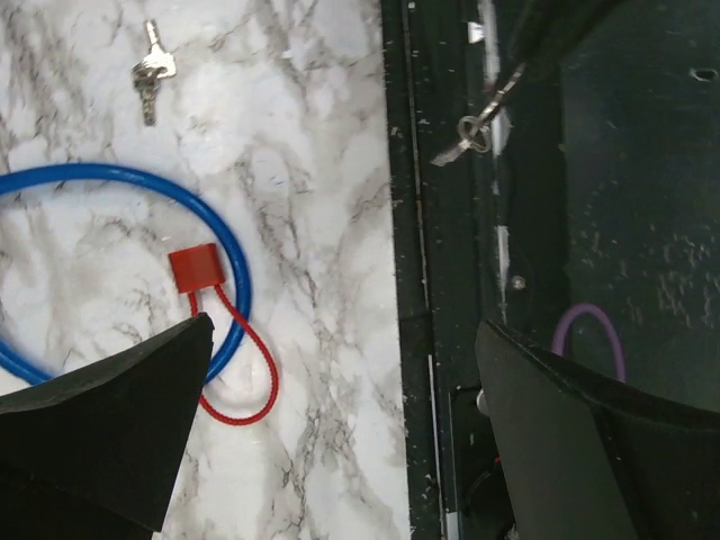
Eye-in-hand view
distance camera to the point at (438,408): 38 centimetres
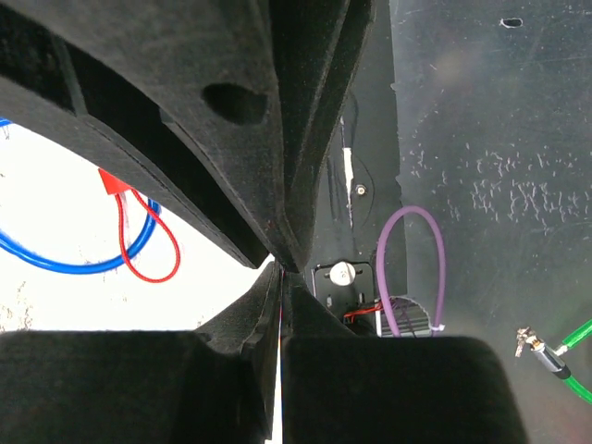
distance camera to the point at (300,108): 8 centimetres
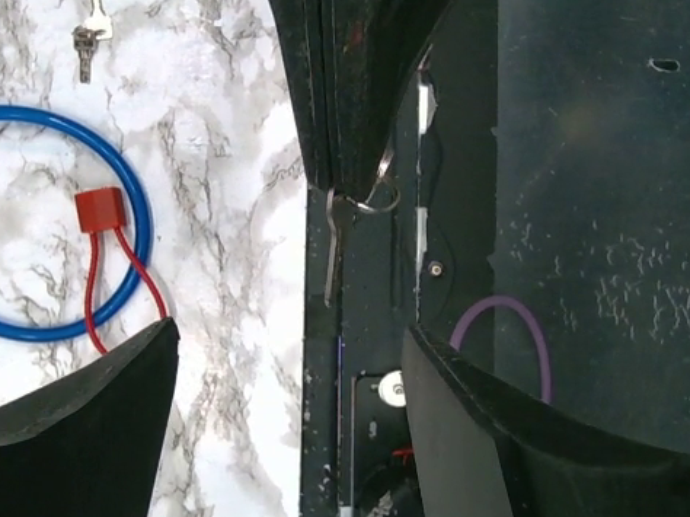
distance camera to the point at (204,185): 45 centimetres
